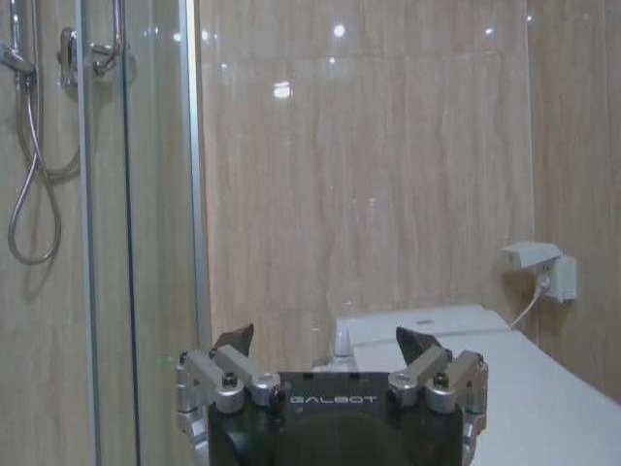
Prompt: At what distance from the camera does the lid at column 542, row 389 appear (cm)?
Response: It's about 55.1 cm away.

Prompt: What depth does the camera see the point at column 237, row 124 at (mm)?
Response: About 947 mm from the camera.

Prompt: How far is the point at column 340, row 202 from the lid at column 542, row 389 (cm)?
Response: Around 58.9 cm.

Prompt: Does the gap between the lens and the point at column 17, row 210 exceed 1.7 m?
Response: no

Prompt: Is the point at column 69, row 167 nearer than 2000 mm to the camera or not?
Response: yes

